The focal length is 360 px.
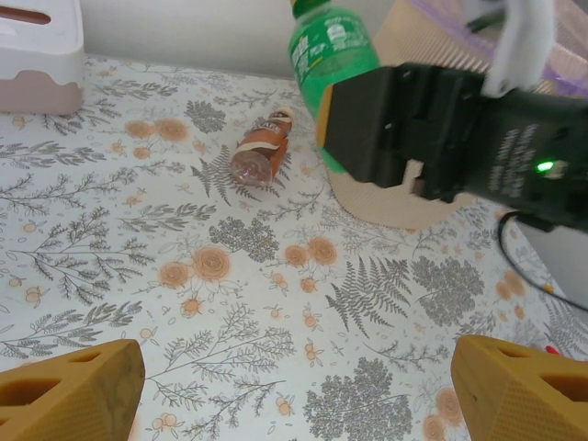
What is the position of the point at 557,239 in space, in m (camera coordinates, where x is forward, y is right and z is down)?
(0.770, 0.575, 0.040)

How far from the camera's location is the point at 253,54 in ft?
2.06

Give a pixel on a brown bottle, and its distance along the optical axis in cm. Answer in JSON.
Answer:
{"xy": [259, 148], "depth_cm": 42.8}

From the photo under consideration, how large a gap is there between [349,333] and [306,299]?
0.07 meters

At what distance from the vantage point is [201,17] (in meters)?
0.54

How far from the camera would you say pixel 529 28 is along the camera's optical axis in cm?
15.2

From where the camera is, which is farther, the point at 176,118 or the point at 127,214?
the point at 176,118

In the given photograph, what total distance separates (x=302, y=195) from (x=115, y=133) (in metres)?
0.25

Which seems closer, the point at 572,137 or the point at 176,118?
the point at 572,137

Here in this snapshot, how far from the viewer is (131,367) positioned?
0.292 ft

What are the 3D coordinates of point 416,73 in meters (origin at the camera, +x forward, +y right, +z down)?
(0.167, 0.059, -0.069)

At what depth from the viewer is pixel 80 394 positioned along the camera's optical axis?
6.9 cm

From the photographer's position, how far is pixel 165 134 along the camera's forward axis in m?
0.46

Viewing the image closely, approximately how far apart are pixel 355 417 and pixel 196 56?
0.57 metres

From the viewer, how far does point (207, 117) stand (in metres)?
0.51

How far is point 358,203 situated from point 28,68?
0.40m

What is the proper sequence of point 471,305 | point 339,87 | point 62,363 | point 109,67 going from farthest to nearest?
1. point 471,305
2. point 109,67
3. point 339,87
4. point 62,363

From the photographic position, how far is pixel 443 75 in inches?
6.28
